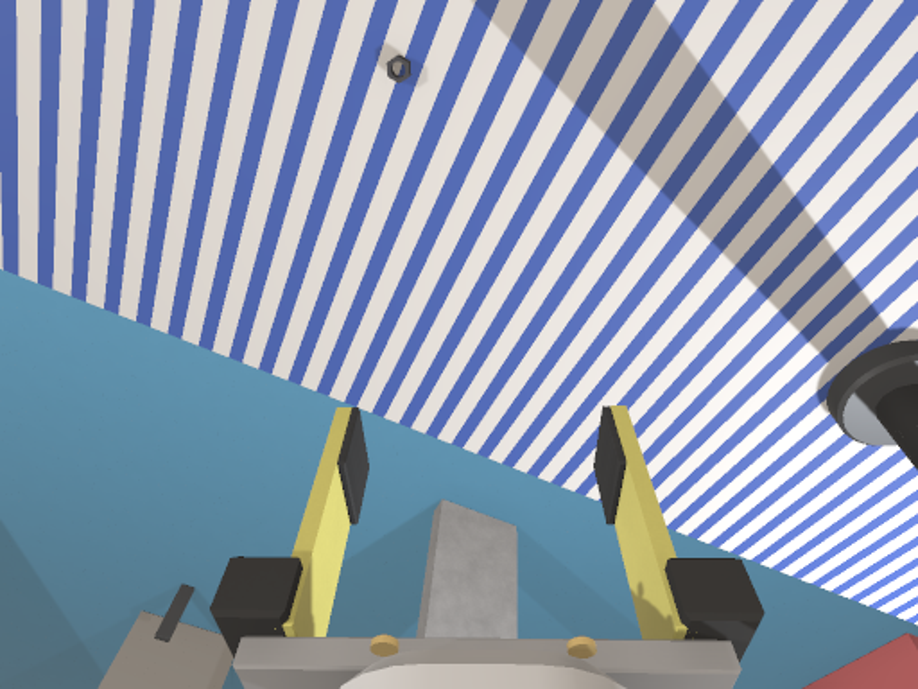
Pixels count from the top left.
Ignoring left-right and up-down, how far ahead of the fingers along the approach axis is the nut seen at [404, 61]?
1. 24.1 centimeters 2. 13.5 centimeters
1
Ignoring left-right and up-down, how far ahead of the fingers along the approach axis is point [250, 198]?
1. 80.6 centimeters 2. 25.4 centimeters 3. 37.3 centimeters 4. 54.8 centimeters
2
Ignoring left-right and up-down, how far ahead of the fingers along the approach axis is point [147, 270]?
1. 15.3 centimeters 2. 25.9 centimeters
2
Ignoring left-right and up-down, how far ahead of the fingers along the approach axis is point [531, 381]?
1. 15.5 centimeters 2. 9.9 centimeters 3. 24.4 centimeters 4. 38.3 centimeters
3
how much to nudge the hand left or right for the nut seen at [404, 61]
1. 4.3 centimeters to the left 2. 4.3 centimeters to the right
1
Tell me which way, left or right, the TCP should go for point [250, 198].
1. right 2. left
2
